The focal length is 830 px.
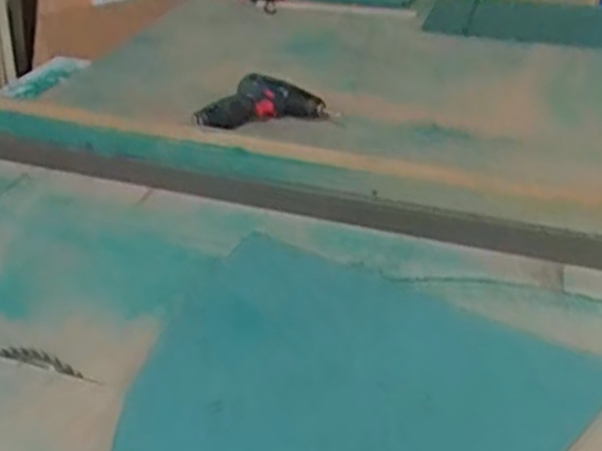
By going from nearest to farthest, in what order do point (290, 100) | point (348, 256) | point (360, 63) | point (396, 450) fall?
1. point (396, 450)
2. point (348, 256)
3. point (290, 100)
4. point (360, 63)

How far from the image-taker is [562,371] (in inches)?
33.29

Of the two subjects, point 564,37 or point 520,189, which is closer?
point 520,189

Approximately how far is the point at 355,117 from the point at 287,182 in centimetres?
23.7

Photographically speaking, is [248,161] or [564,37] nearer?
[248,161]

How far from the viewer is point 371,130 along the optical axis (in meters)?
1.295

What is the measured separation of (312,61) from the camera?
4.917ft

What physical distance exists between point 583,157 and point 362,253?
41.2 cm

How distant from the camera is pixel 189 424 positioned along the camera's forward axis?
78.0cm

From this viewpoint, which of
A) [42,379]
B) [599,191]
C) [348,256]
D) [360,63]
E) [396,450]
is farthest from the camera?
[360,63]

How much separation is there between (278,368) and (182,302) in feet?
0.513

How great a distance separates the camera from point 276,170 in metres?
1.155

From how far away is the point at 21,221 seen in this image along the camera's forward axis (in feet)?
3.629

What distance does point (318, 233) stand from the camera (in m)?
1.058

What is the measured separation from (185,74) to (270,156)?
0.461 meters

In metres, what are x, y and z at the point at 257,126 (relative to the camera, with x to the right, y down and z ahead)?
(-0.066, -0.150, 1.262)

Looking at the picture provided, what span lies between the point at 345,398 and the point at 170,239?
1.076 feet

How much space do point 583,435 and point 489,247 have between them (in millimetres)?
306

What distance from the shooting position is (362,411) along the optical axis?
805 mm

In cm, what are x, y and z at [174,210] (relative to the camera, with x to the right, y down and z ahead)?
(-16.8, -2.0, 109.9)

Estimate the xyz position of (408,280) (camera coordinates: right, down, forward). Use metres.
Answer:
(0.127, 0.065, 0.977)

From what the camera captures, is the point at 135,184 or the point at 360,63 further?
the point at 360,63

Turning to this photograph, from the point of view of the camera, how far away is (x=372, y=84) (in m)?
1.497
